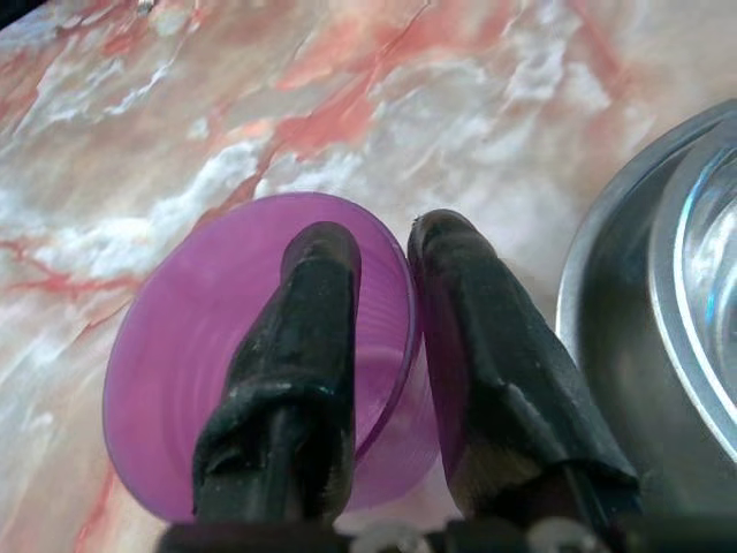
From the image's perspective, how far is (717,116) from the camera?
15.0 centimetres

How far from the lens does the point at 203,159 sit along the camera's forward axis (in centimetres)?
29.7

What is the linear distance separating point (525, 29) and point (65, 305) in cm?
29.6

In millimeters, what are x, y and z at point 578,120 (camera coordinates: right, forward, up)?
(96, 212, 68)

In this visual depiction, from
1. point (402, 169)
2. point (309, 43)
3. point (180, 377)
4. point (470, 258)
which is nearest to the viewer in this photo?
point (470, 258)

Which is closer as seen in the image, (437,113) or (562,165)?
(562,165)

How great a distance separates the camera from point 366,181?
0.239m

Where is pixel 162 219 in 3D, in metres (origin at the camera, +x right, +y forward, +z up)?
(-0.120, 0.276, 0.030)

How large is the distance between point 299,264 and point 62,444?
0.198 m

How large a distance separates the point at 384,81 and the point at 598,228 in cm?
17.7

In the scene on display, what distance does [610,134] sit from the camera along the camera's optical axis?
202 millimetres

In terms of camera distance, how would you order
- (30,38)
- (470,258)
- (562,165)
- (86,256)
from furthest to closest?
(30,38) > (86,256) > (562,165) > (470,258)

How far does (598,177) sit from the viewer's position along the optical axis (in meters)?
0.193

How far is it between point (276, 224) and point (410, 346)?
6.5cm

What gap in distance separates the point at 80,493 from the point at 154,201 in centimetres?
16.5

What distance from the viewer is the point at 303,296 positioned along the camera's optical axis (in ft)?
0.218

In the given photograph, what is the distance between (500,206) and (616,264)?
6.9 centimetres

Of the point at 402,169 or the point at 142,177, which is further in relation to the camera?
the point at 142,177

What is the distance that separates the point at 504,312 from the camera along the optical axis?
0.213ft

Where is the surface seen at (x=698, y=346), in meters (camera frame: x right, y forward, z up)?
(0.071, 0.101, -0.016)

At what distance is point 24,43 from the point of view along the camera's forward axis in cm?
52.1

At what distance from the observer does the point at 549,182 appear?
20.0 centimetres

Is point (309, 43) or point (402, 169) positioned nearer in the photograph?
point (402, 169)
